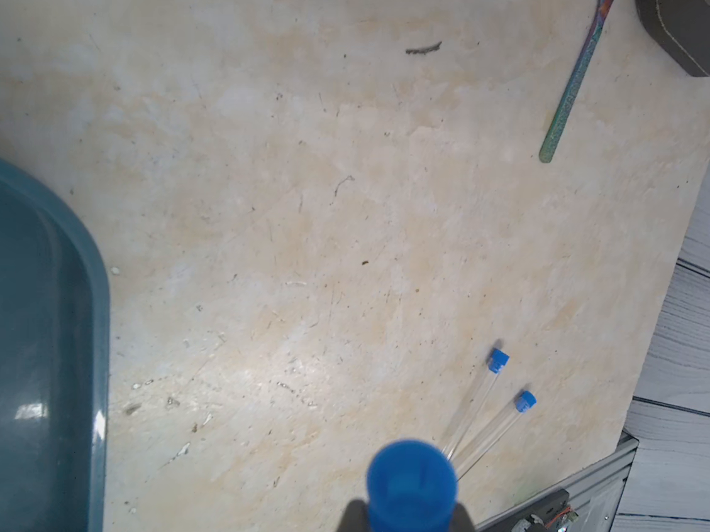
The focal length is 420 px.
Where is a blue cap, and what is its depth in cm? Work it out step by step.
Position in the image: (409, 477)
Endpoints: (368, 505), (454, 505)
Size in pixels = 454 - 368 = 86 px
Actual size ≈ 1.5 cm
Depth = focal length * actual size / size in pixels = 420 * 1.5 / 86 = 7.3 cm
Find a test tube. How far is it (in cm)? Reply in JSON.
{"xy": [489, 434], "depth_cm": 45.7}
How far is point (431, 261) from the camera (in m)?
0.34
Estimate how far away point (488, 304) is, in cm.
39.3
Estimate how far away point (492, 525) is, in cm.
51.8
